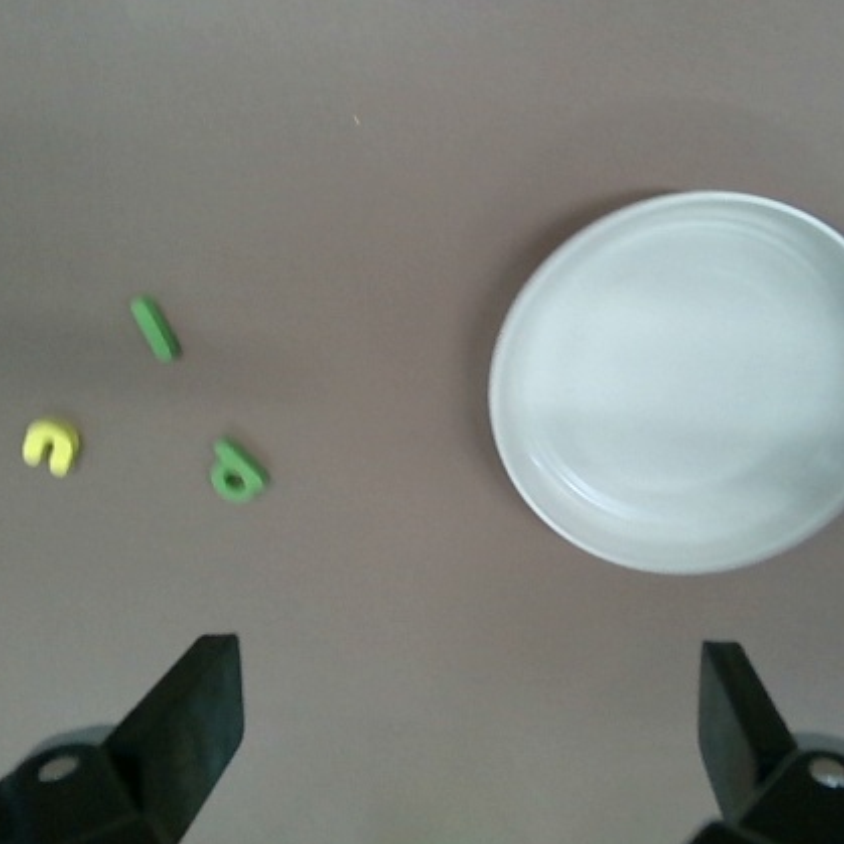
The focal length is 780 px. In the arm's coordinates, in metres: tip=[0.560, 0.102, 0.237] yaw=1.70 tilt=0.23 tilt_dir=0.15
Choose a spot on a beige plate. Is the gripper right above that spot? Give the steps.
Beige plate: pixel (697, 379)
Spot straight below the gripper: (498, 345)
Offset right in the picture ≈ 0.099 m
Offset up in the picture ≈ -0.026 m
Picture right, in the arm's axes = (cos(yaw), sin(yaw)) = (cos(1.70), sin(1.70)) = (-0.129, 0.992)
Picture up, in the arm's axes = (-sin(yaw), cos(yaw)) = (-0.992, -0.129)
Move = offset right · picture right + offset up · picture up = 0.099 · (-0.129, 0.992) + (-0.026) · (-0.992, -0.129) = (0.013, 0.102) m
New position = tip + move = (0.560, 0.102) + (0.013, 0.102) = (0.573, 0.204) m
Distance to move = √(0.013² + 0.102²) = 0.103 m
Lined up (within 0.02 m)? 0.103 ≥ 0.02, so no
